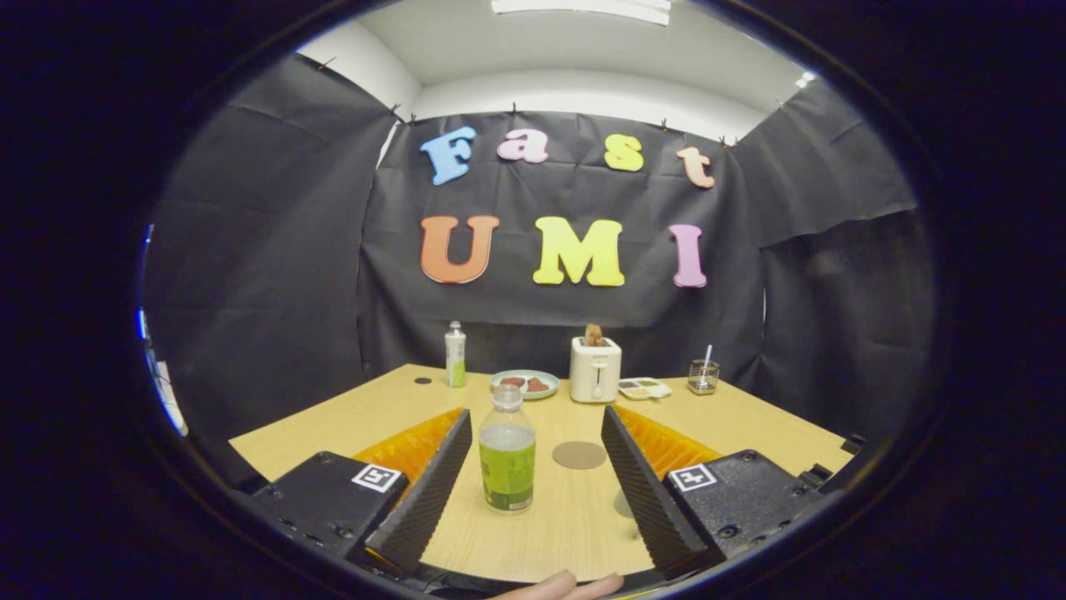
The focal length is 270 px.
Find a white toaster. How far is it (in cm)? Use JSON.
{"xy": [595, 369], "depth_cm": 63.2}
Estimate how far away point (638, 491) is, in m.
0.07
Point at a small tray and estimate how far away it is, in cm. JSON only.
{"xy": [644, 388], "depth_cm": 69.9}
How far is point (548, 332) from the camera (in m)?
0.93
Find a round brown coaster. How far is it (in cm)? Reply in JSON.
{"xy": [579, 455], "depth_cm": 38.0}
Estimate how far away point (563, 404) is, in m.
0.62
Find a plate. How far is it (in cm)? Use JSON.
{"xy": [529, 389], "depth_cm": 68.7}
